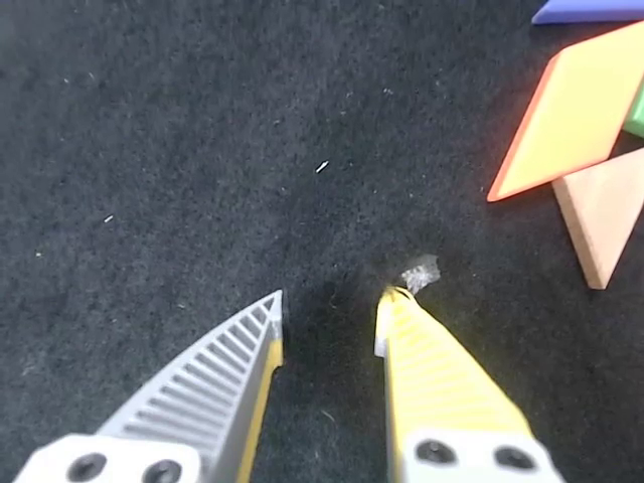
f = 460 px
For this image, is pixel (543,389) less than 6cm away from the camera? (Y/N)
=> N.
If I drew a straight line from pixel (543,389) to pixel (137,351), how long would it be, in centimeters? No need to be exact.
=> approx 12cm
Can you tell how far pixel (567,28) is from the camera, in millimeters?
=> I'd say 143mm.
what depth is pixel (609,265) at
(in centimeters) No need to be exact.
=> 13cm.
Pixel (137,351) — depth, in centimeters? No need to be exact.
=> The depth is 14cm.
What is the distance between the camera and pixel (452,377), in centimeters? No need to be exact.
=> It's 10cm away.
